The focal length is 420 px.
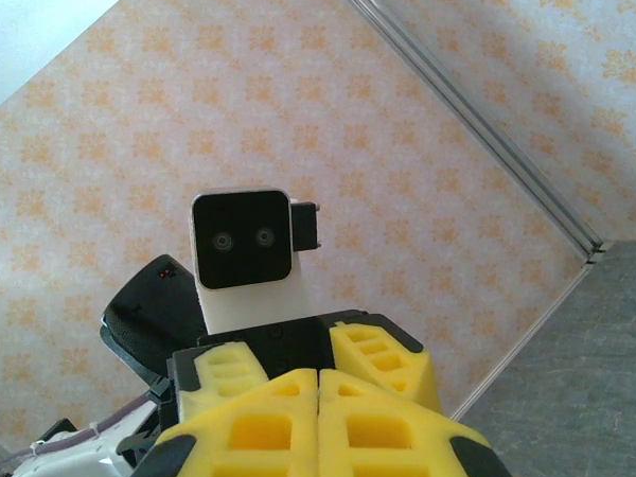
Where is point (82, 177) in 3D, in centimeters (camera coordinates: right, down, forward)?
(-41.5, -10.7, 72.8)

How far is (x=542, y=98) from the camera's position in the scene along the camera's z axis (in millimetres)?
640

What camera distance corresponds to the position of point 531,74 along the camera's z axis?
2.039 ft

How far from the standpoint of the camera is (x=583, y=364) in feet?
1.914

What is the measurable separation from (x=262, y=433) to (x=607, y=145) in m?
0.719

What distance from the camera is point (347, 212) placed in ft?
2.553

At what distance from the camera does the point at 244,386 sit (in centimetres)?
12.1

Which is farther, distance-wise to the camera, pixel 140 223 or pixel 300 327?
pixel 140 223

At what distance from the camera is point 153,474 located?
0.055 m

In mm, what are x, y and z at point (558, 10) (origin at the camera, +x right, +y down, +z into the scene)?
(302, -287, 510)

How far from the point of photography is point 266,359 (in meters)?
0.174

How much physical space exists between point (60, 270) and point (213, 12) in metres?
0.538

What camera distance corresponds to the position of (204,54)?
74.9 centimetres

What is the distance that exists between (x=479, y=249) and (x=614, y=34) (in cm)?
41.8

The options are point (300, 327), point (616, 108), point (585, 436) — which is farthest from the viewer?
point (616, 108)

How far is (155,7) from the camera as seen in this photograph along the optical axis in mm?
739

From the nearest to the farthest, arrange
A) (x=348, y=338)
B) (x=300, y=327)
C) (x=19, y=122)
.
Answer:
(x=348, y=338)
(x=300, y=327)
(x=19, y=122)

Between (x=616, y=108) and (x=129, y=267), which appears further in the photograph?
(x=129, y=267)

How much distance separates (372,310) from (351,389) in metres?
0.716

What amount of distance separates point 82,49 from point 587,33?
0.790 metres

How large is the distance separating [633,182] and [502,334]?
35.0cm

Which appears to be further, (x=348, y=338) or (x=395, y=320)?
(x=395, y=320)

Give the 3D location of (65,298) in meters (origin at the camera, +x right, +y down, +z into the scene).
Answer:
(-0.443, 0.105, 0.726)
